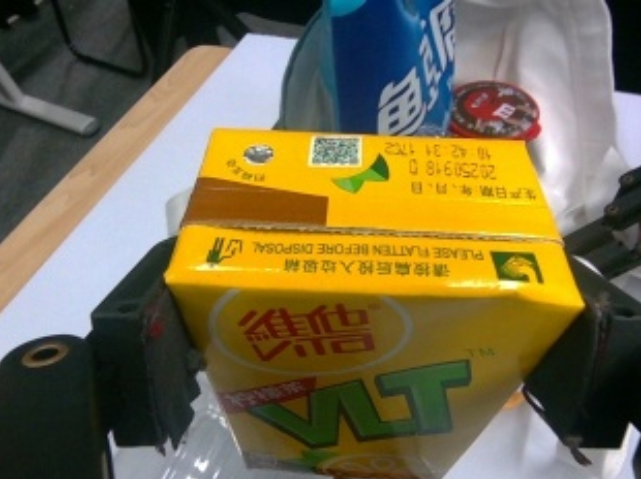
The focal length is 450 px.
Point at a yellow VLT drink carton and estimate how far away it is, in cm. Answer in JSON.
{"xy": [369, 275], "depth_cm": 7.3}
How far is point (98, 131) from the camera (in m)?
1.44
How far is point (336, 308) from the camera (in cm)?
7.5
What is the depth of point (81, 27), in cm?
183.5
